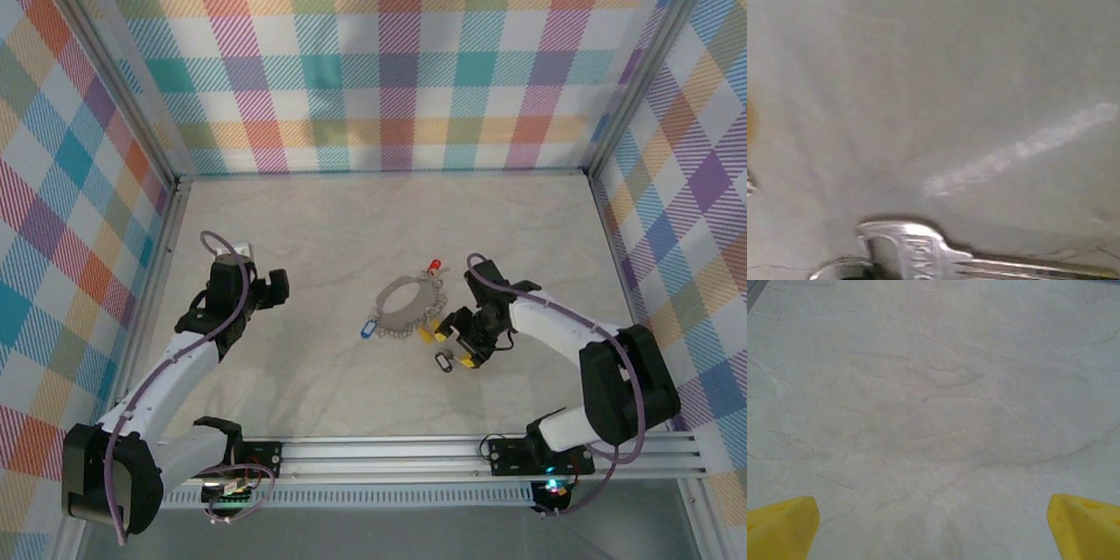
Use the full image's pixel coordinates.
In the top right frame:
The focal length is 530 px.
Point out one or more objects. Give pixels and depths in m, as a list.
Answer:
- black-tagged key (972, 265): 0.110 m

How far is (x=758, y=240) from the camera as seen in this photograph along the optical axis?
124 mm

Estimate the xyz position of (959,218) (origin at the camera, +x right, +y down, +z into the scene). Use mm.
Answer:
(5, 16, 104)

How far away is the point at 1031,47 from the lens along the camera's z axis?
0.082m

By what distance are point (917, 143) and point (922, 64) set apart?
0.051 ft

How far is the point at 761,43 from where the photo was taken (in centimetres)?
9.3

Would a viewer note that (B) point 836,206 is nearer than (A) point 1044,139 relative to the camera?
No

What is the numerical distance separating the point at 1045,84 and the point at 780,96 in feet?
0.156

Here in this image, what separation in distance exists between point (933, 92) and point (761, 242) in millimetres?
63

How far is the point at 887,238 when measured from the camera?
0.112 metres

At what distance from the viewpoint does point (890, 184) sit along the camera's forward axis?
10.4 cm

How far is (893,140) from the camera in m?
0.098

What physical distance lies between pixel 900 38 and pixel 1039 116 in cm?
2.5

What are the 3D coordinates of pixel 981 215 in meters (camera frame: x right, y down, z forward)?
(0.009, 0.015, 0.102)

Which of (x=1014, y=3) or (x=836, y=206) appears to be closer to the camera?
(x=1014, y=3)

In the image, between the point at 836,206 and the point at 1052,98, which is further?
the point at 836,206

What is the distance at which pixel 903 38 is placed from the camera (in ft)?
0.282

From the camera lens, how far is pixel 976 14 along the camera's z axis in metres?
0.081
